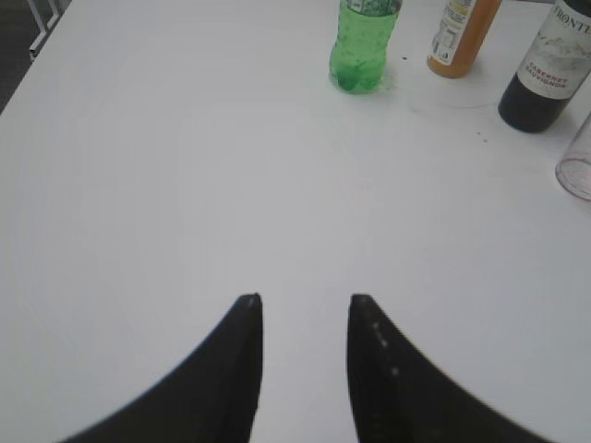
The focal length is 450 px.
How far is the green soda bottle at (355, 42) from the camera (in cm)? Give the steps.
Actual span ~ 4.7 cm
Endpoints: (337, 39), (385, 48)
Apparent span = sqrt((385 - 337)**2 + (48 - 39)**2) = 49 px
Distance = focal length * actual span / apparent span = 450 * 4.7 / 49 = 43.2 cm
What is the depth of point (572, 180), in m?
0.41
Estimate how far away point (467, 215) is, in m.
0.39
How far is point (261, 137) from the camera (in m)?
0.43
